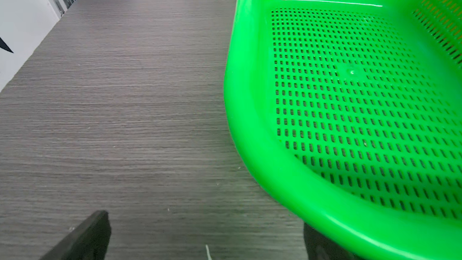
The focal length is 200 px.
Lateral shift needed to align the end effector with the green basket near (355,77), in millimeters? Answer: 167 millimeters right
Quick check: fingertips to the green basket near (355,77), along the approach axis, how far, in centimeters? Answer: approx. 14.7 centimeters
